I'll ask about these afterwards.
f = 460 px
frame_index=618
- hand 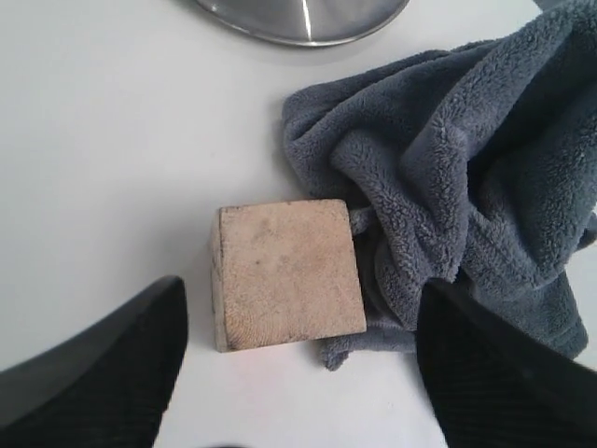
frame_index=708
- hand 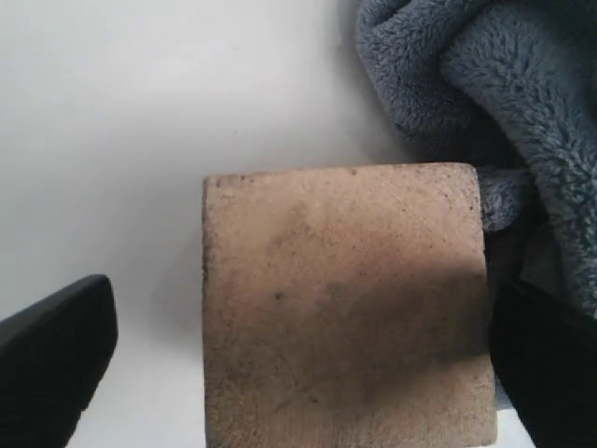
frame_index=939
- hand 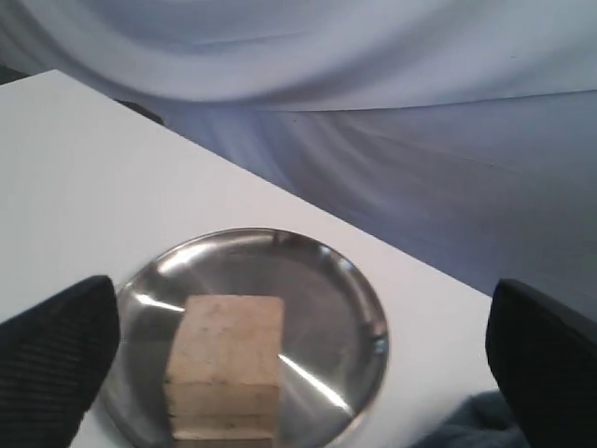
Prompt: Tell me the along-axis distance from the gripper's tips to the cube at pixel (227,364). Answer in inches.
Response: 6.5

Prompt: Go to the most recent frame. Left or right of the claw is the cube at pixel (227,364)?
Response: left

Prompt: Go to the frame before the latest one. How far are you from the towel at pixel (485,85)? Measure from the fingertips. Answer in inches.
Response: 4.2

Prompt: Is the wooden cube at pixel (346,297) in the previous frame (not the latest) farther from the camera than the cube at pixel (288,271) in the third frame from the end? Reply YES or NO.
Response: NO

